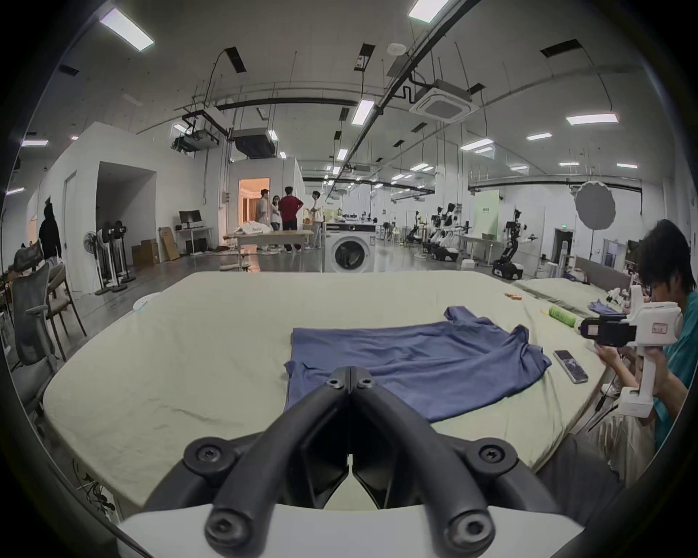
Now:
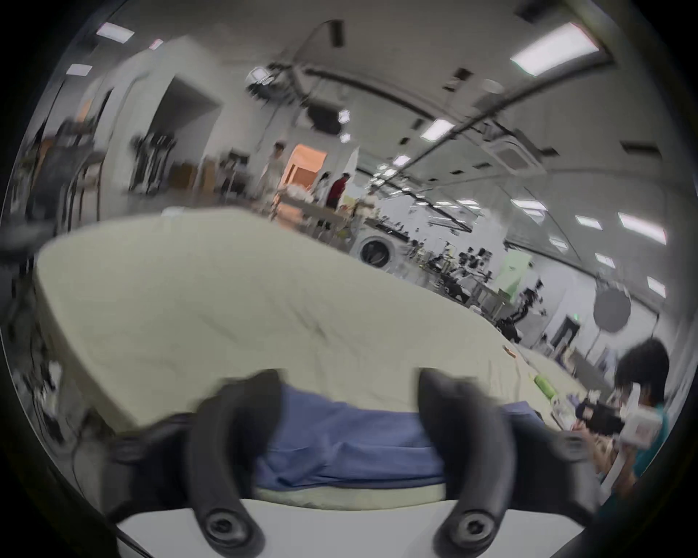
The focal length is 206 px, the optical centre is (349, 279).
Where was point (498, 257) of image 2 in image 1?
[469, 204]
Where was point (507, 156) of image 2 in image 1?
[438, 109]
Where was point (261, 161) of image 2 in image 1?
[212, 209]
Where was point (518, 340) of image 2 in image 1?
[520, 273]
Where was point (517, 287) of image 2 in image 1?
[498, 225]
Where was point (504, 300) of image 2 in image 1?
[491, 242]
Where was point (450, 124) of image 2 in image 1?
[373, 102]
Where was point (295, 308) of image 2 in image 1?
[268, 358]
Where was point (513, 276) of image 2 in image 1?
[490, 216]
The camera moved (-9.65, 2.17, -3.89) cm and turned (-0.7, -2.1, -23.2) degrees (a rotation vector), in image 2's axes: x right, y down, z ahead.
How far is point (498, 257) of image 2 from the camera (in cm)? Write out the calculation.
In image 1: (469, 204)
Lens distortion: too large to triangulate
Depth ≈ 666.6 cm
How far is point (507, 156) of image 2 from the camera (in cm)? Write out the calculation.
In image 1: (438, 109)
Lens distortion: too large to triangulate
Depth ≈ 277.5 cm
